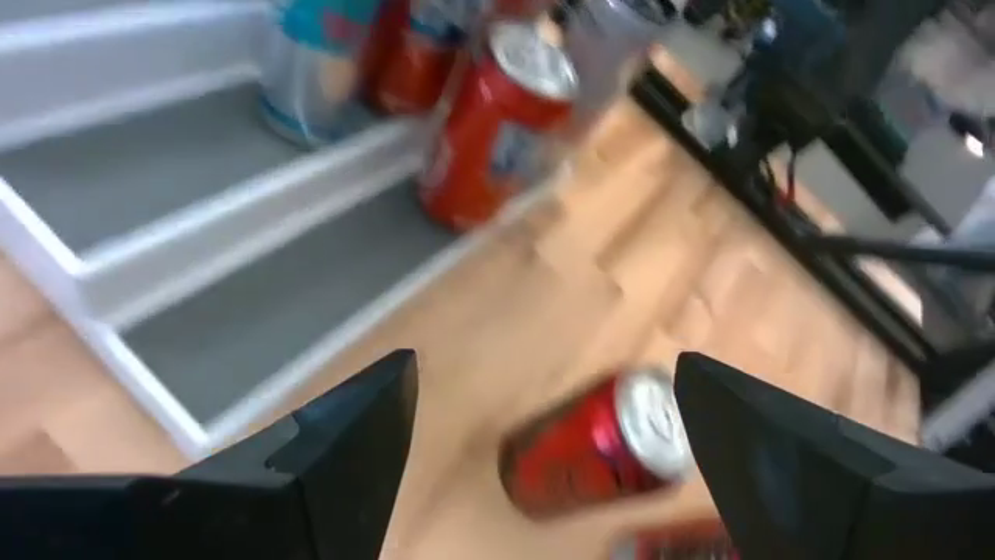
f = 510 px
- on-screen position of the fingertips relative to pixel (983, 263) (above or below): below
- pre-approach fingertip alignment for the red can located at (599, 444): 1 inch right; 4 inches down
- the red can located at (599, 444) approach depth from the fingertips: 4 inches
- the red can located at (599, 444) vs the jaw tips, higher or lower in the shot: lower
